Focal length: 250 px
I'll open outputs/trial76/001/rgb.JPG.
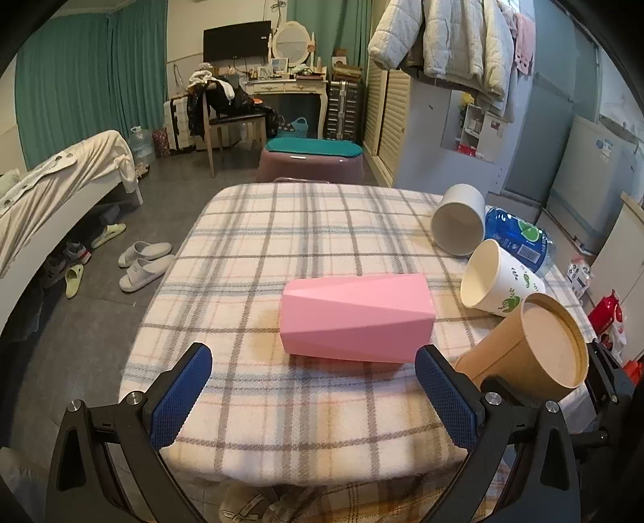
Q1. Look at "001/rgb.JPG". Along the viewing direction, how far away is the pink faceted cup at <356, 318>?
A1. approx. 5.8 in

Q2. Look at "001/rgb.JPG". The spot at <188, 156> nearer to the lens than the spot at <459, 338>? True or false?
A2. false

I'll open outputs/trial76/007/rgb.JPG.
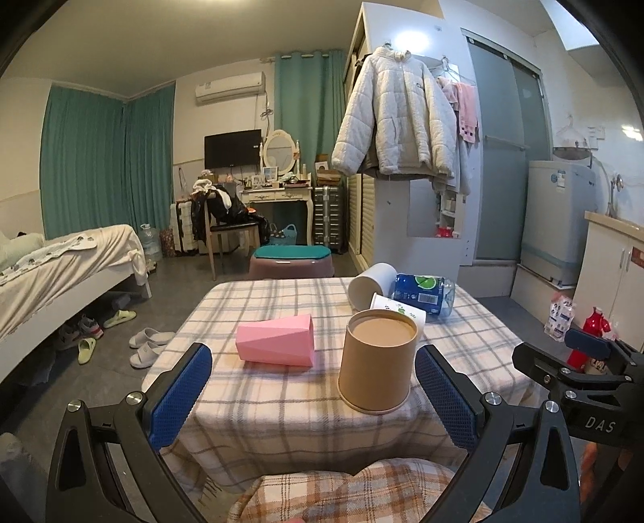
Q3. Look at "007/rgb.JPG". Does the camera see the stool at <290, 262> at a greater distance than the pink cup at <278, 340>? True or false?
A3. true

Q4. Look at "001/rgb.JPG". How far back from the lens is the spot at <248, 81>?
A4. approx. 65.8 in

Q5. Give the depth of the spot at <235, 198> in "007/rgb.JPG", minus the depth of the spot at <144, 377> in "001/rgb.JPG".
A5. 72.8 in

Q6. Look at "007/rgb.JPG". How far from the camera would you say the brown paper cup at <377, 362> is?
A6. approx. 8.5 in

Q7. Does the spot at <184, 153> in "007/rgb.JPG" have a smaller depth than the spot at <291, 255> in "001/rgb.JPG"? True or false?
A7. false

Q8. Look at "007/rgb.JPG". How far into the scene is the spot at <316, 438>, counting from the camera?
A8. approx. 9.1 in

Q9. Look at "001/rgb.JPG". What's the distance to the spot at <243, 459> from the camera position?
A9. approx. 4.8 in

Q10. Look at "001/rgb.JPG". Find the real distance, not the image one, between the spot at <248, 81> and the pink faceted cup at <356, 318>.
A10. approx. 94.7 in

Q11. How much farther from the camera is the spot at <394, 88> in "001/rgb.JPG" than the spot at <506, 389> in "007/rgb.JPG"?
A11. 40.5 in

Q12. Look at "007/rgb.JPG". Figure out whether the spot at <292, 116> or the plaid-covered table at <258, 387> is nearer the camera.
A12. the plaid-covered table at <258, 387>

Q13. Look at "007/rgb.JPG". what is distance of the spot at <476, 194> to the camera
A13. approx. 50.9 in

